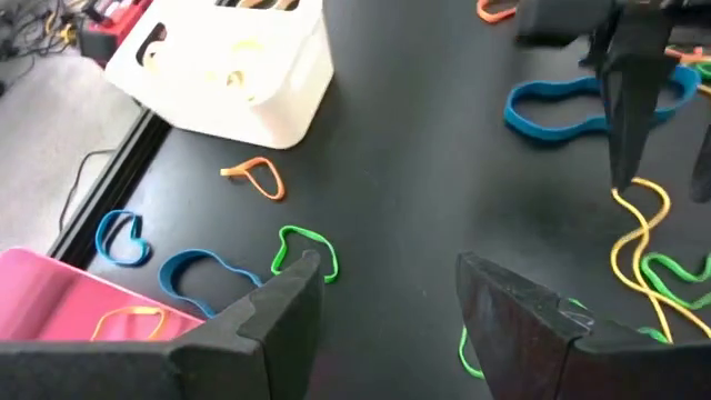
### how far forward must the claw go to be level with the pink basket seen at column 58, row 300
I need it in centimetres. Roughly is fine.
In the gripper's forward direction, the gap from the tips to the pink basket seen at column 58, row 300 measures 19 cm.

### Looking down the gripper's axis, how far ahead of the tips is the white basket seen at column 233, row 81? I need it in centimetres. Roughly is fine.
Moving straight along its axis, the tool tip reaches the level of the white basket seen at column 233, row 81 after 33 cm.

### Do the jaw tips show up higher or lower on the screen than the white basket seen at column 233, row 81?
The jaw tips are lower in the picture.

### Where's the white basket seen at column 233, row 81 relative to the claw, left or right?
To line up with the white basket seen at column 233, row 81, the gripper must shift left.

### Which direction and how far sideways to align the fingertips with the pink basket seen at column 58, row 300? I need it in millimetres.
Compared with the fingertips, the pink basket seen at column 58, row 300 sits off to the side by 298 mm to the left.

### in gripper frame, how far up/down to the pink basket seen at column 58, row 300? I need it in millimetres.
The up/down move of the end effector in its own frame that lines it up with the pink basket seen at column 58, row 300 is 148 mm down.

